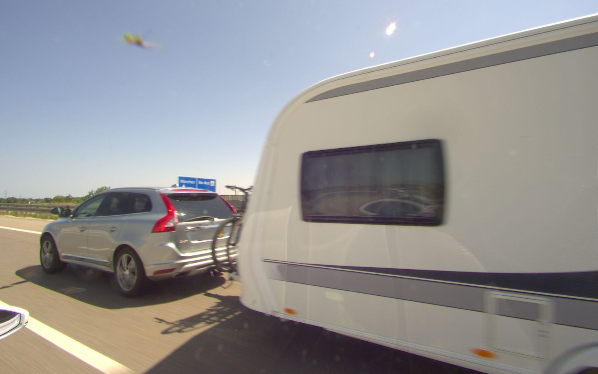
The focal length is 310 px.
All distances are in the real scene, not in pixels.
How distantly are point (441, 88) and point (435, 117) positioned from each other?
0.19 meters

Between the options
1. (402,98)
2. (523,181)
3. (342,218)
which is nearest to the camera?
(523,181)

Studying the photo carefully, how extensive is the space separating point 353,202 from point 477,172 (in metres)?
0.90

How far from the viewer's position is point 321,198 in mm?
3331

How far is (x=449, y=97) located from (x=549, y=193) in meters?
0.86

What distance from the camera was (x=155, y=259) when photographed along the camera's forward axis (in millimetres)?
4151

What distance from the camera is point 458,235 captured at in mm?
2093

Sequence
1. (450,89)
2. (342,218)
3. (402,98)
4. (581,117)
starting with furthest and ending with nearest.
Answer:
(342,218) > (402,98) > (450,89) > (581,117)

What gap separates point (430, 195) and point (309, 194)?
154cm

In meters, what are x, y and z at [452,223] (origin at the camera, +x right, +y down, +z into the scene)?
(1.09, 0.21, 2.19)

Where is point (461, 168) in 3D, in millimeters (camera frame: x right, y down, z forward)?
(1150, -166, 2173)

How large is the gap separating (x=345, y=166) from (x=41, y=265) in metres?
7.52

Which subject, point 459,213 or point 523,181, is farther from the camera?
point 459,213

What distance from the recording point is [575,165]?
5.78ft

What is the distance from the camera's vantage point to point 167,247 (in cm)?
402

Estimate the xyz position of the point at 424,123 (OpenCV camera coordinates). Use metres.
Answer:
(0.91, -0.49, 2.22)

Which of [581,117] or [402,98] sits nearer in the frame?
[581,117]

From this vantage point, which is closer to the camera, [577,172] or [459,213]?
[577,172]

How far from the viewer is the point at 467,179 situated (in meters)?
2.16

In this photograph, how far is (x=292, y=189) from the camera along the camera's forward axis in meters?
3.48

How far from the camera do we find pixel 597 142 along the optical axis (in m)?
1.73

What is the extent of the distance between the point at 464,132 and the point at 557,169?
0.57m

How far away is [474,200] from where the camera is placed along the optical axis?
2.14m
